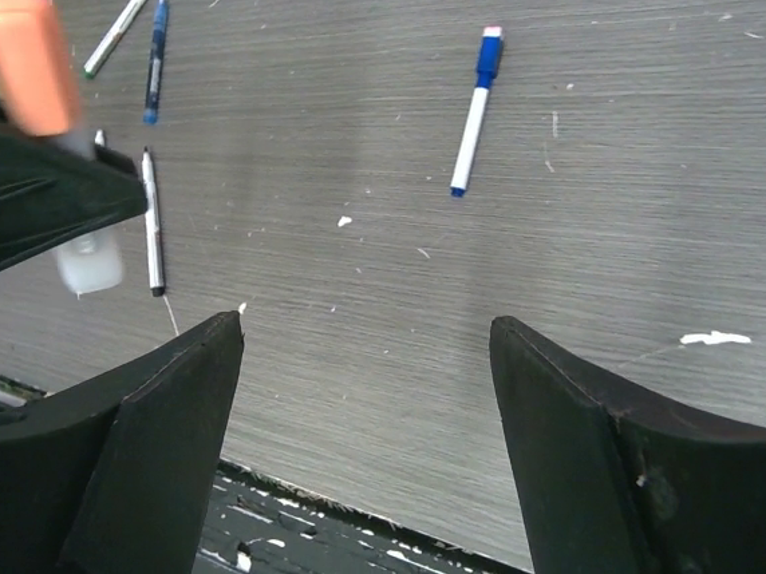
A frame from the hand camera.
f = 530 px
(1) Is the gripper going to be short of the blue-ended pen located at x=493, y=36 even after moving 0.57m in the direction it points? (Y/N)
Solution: N
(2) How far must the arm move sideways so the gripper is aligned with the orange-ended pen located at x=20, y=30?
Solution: 0.113m left
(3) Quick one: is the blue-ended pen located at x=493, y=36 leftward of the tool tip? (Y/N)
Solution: N
